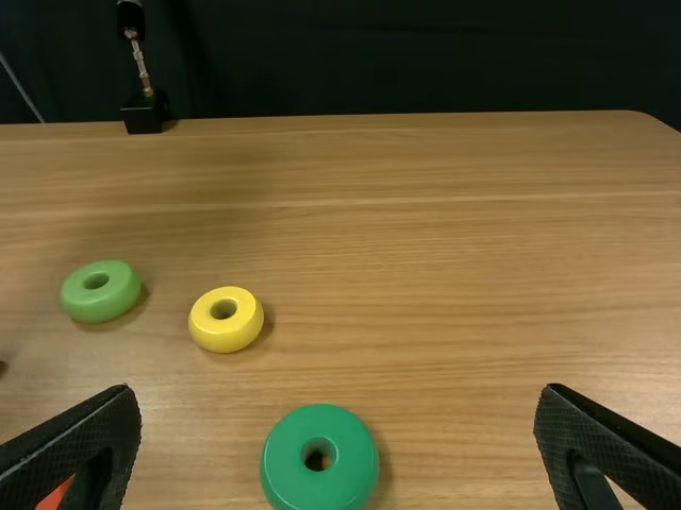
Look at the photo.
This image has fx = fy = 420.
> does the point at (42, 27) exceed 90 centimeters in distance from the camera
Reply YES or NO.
NO.
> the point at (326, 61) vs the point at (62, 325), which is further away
It's the point at (326, 61).
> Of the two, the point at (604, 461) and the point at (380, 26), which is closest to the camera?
the point at (604, 461)
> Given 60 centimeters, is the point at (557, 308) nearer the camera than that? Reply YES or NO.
YES.
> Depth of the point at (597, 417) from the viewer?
About 7.3 centimeters.
